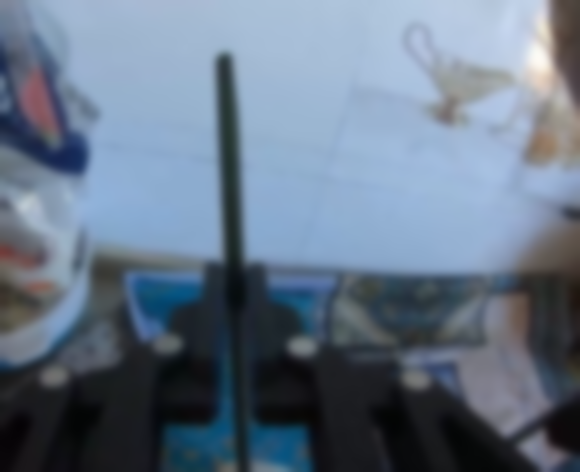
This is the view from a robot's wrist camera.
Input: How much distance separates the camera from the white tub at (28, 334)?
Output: 21.9 cm
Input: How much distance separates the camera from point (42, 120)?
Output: 16.1 cm
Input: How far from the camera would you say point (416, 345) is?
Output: 43.4 cm
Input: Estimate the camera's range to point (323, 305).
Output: 43.8 cm
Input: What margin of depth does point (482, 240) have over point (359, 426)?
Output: 35.4 cm
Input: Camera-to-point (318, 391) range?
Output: 7.2 cm
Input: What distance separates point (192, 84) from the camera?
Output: 27.1 cm
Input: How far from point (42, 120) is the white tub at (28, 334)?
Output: 16.5 cm
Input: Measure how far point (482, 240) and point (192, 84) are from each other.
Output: 37.8 cm
